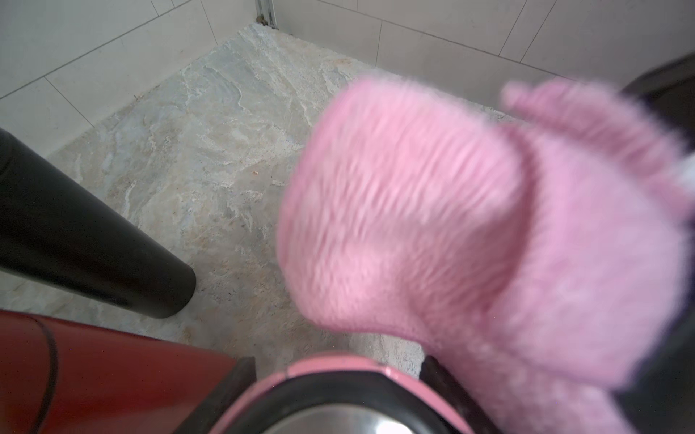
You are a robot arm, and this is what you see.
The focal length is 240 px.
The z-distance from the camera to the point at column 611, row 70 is 14.7 in.
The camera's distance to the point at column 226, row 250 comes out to 12.3 in.
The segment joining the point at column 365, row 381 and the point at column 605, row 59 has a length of 22.6 in.
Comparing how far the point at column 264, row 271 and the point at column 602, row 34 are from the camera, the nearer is the point at column 264, row 271.
